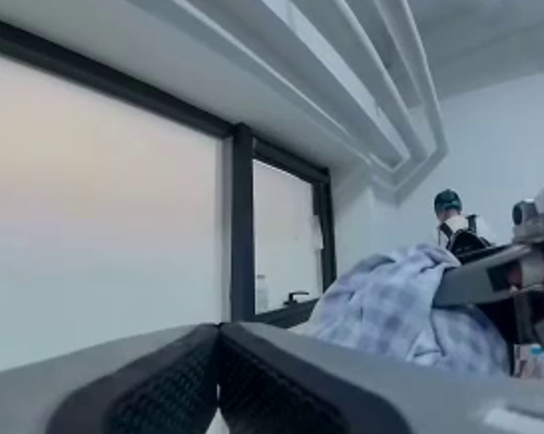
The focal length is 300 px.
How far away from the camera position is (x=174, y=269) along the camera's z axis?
1.029 meters

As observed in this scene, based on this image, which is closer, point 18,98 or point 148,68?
point 18,98

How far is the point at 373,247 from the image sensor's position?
1.883m

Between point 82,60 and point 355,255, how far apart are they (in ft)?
5.818

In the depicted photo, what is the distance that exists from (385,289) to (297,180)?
5.169 feet

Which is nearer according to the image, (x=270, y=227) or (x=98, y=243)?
(x=98, y=243)

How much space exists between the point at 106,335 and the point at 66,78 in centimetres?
79.9

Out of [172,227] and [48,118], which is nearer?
[48,118]

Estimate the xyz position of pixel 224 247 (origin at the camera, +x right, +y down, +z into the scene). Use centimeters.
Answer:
(-19.7, 13.1, 124.3)

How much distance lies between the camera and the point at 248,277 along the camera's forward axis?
4.045ft

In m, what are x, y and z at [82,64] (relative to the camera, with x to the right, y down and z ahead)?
(-0.553, -0.451, 0.710)

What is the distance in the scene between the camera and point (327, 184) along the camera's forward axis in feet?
6.596

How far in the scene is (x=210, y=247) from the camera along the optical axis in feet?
3.901

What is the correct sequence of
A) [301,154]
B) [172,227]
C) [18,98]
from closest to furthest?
[18,98]
[172,227]
[301,154]

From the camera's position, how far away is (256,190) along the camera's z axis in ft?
4.619

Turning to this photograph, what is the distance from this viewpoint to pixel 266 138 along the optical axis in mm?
1457

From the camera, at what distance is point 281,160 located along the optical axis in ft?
5.088

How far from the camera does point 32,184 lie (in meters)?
0.641

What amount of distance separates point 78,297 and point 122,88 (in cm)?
66.3

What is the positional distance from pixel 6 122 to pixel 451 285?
947 mm

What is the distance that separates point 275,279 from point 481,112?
2352 millimetres

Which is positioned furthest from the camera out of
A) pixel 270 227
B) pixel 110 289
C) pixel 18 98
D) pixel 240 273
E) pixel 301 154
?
pixel 301 154

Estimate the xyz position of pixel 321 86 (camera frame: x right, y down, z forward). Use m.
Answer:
(0.257, -0.632, 1.397)
